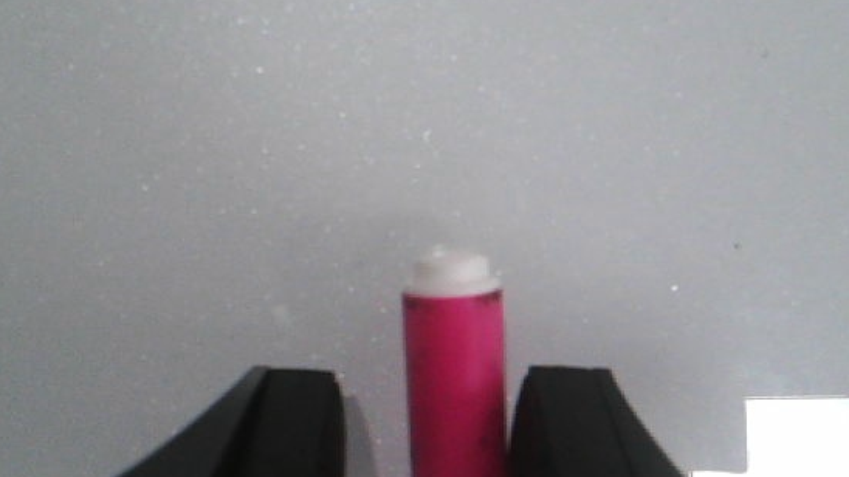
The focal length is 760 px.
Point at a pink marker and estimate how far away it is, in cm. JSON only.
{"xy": [454, 312], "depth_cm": 11.0}
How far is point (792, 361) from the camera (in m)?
0.123
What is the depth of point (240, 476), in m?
0.087
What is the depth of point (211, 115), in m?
0.121
